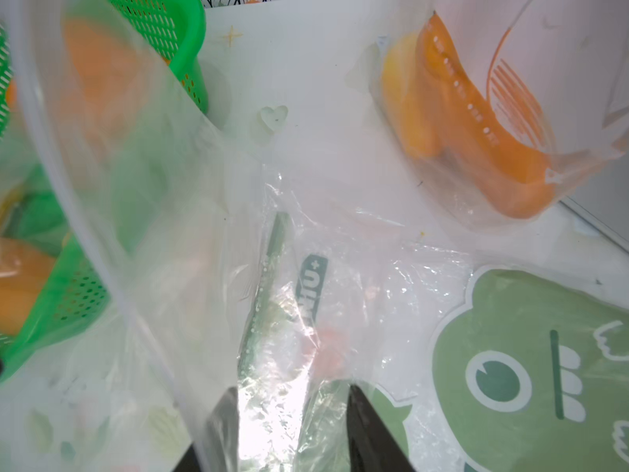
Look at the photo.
measured depth of the spot at pixel (573, 362): 0.22m
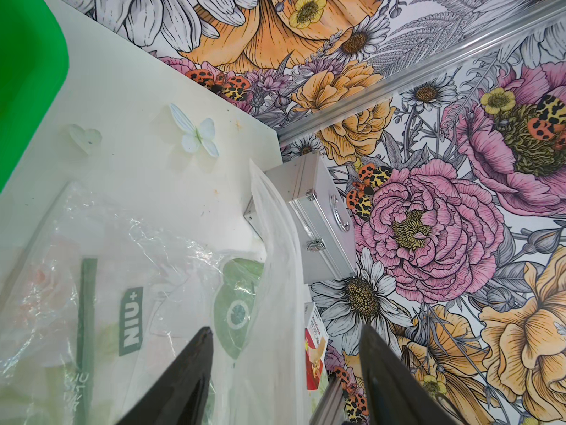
measured depth of the spot at pixel (369, 389): 0.09m
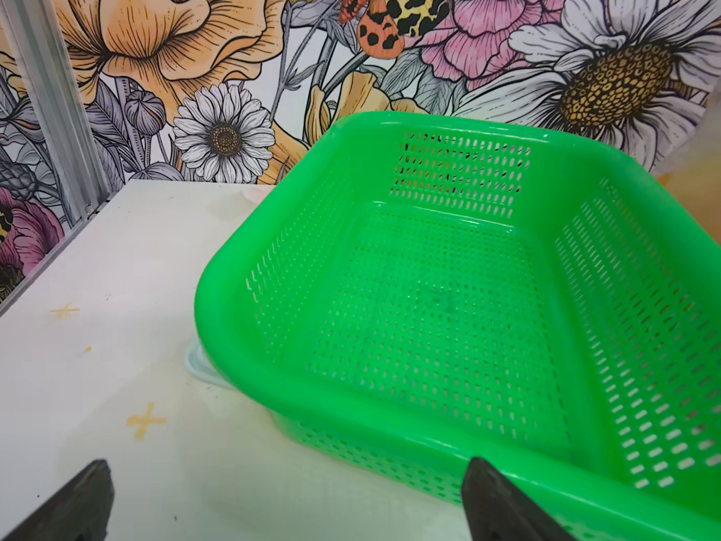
measured depth of the spot at pixel (356, 79): 0.41m
